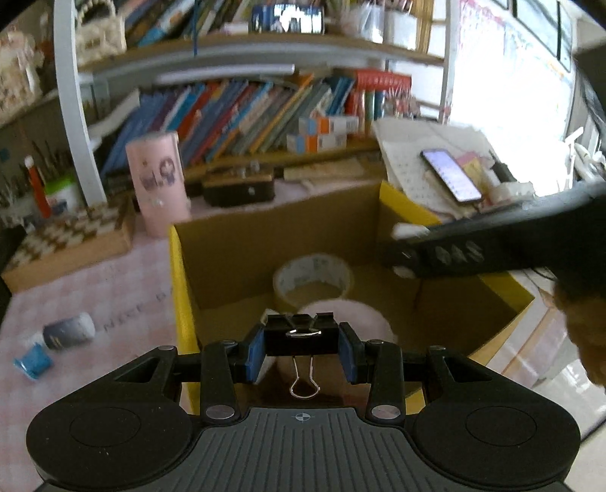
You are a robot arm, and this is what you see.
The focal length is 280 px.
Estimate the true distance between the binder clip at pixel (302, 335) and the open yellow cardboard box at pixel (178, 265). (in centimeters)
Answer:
~12 centimeters
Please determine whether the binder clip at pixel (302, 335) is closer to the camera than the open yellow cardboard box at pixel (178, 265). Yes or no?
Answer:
yes
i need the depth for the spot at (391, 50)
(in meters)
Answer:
~0.53 meters
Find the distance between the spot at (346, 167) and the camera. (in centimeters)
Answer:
~63 centimeters
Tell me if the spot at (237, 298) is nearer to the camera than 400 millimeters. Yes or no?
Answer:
yes
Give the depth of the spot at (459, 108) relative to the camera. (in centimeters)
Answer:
~106 centimeters
